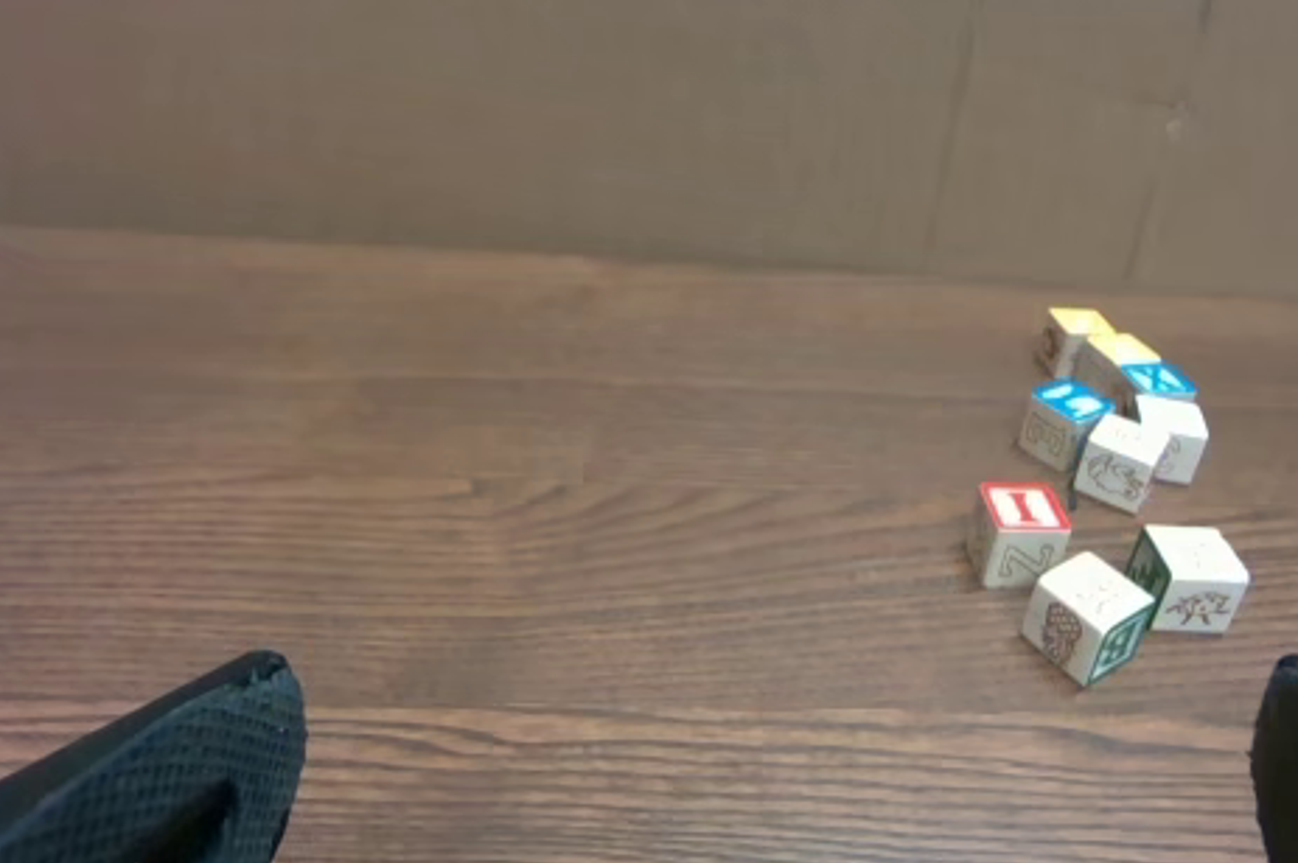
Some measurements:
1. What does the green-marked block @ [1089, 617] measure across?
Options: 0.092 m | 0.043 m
0.043 m
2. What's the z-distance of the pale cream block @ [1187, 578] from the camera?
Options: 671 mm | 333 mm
333 mm
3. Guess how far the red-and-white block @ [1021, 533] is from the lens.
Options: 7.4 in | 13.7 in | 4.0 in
13.7 in
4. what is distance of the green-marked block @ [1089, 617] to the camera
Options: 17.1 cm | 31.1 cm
31.1 cm
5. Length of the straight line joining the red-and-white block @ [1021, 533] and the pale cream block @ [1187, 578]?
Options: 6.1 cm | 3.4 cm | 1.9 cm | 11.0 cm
6.1 cm
